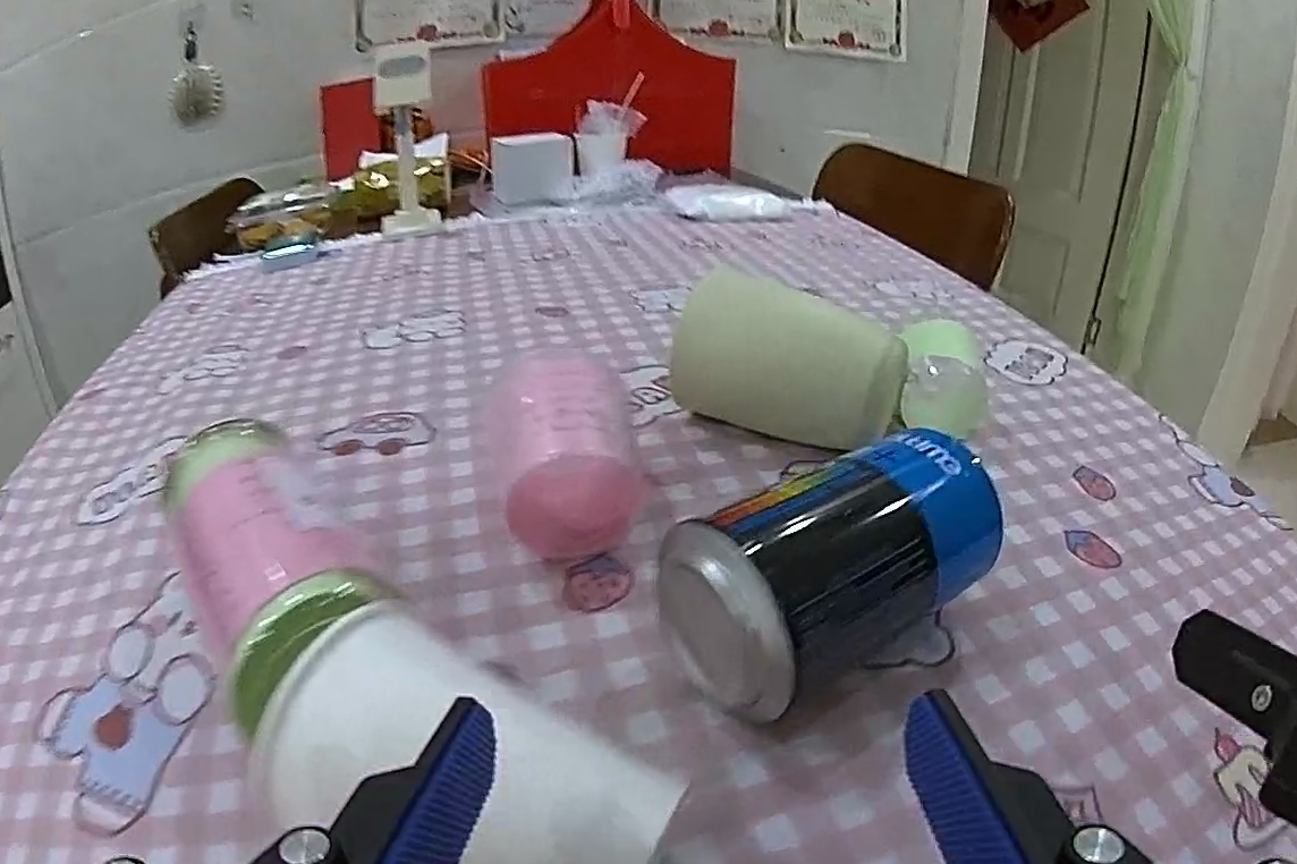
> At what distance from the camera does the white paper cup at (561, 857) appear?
0.128 meters
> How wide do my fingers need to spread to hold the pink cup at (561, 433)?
0.052 meters
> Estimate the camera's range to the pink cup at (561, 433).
0.254 meters
